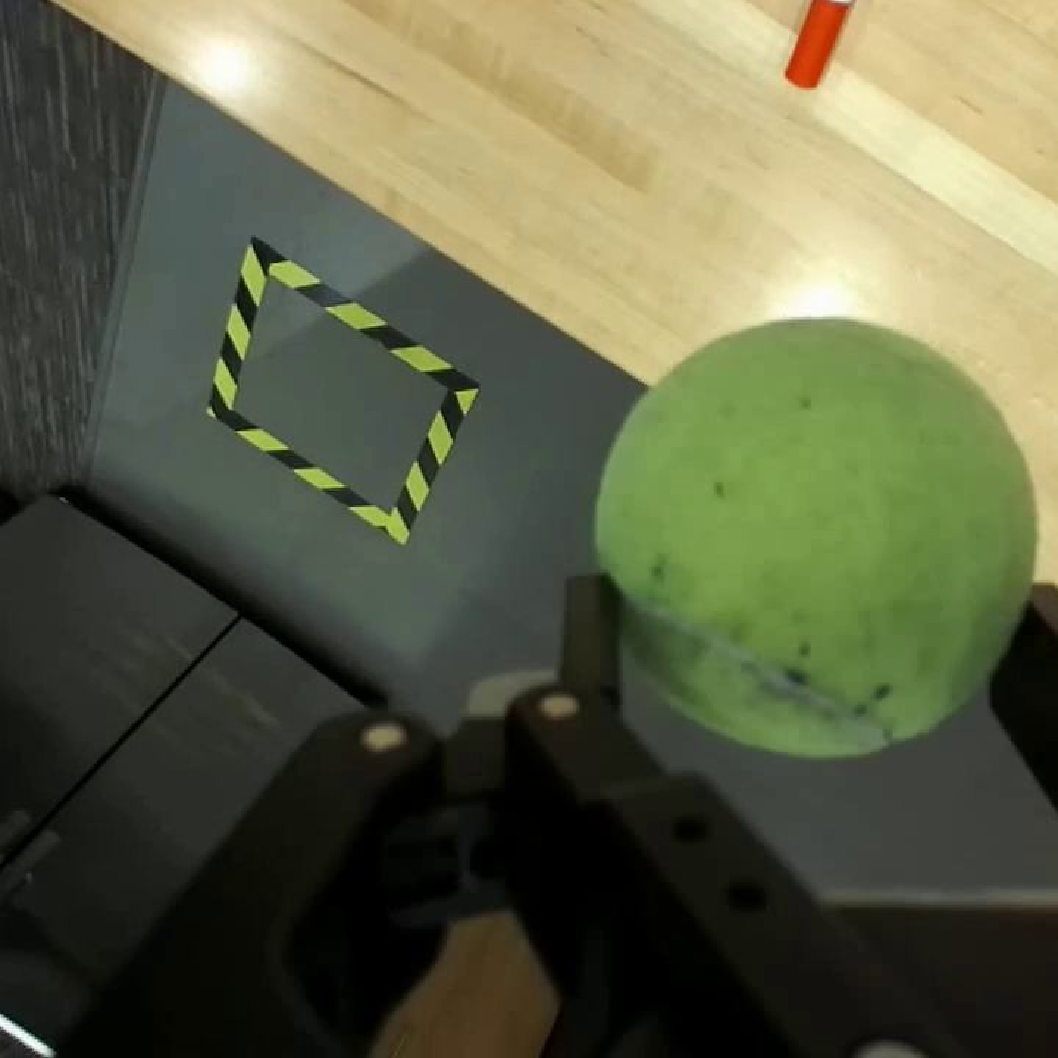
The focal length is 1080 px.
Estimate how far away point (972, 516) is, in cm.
14.1
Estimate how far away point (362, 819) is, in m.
0.10
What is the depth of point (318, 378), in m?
1.99
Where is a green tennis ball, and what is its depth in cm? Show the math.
Pixel: (816, 501)
Edges: (754, 327), (885, 744)
Size in pixels = √((885 − 754)² + (744 − 327)²) = 437 px
Real size ≈ 6.1 cm
Distance = focal length × real size ÷ size in pixels = 1080 × 6.1 ÷ 437 = 15.1 cm
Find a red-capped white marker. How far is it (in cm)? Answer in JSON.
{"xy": [808, 56], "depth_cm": 46.4}
